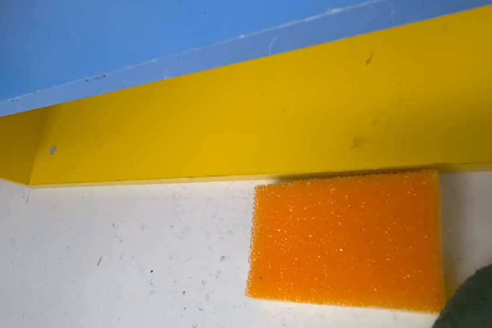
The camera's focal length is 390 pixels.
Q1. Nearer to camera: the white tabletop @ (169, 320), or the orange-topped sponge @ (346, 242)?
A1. The orange-topped sponge is closer.

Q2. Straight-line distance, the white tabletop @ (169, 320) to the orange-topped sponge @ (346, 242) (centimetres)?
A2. Around 15.5 cm.

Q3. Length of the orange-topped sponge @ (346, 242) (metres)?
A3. That's around 0.113 m.

